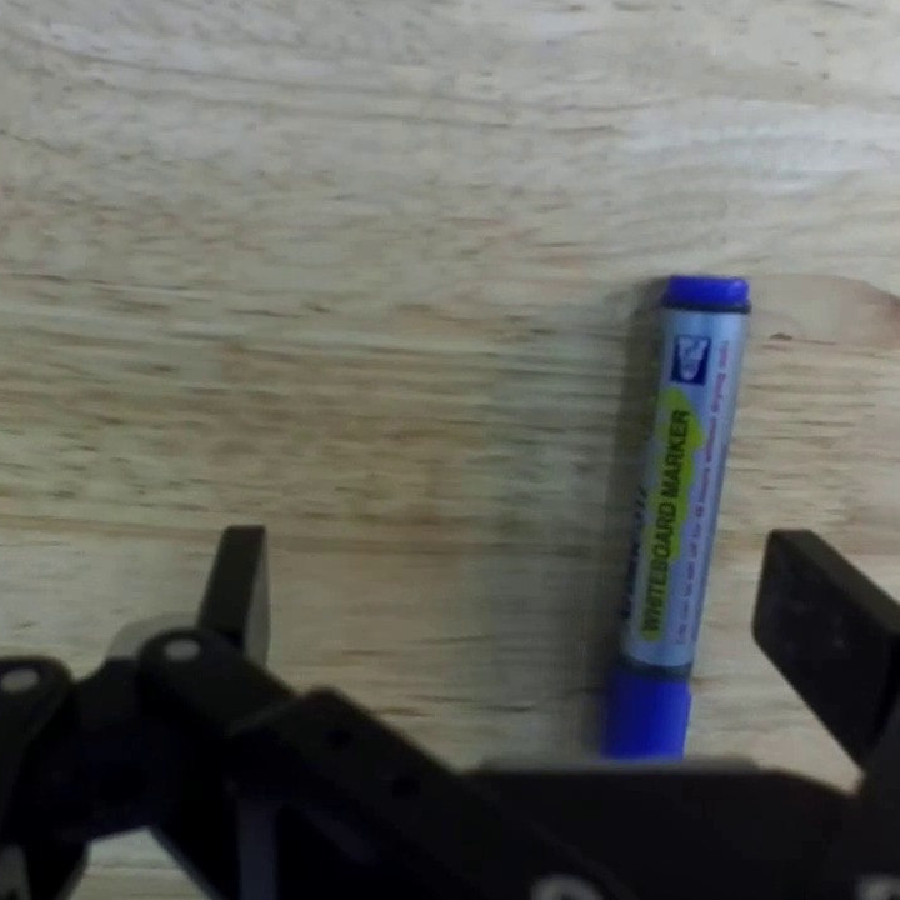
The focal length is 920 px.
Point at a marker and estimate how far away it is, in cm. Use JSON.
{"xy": [706, 301], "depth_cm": 19.3}
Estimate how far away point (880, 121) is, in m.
0.202
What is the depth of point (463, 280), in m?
0.206
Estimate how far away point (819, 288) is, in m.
0.211
